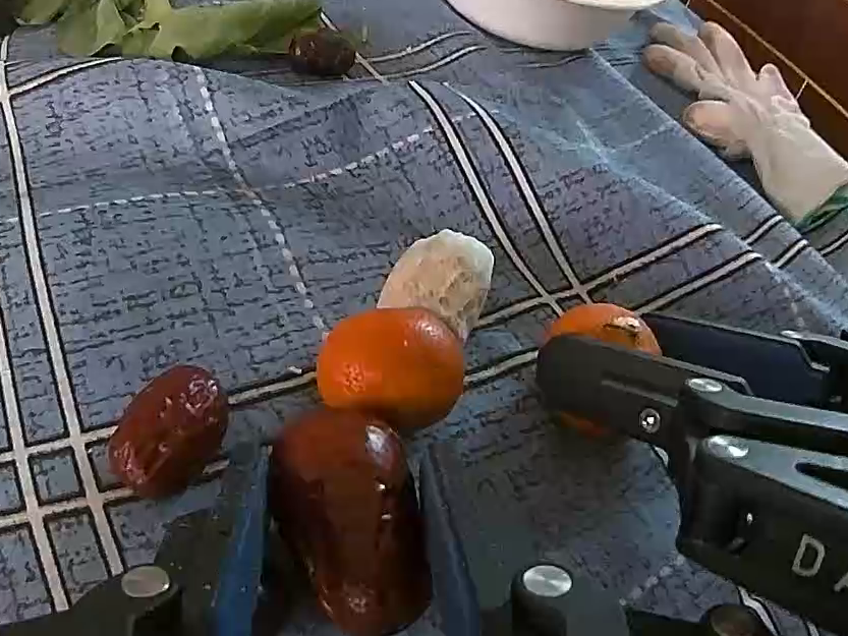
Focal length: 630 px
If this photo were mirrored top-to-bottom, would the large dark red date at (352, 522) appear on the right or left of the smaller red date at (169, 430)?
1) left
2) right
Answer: 2
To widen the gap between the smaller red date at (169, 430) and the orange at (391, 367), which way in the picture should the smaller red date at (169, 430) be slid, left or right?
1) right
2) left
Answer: 2
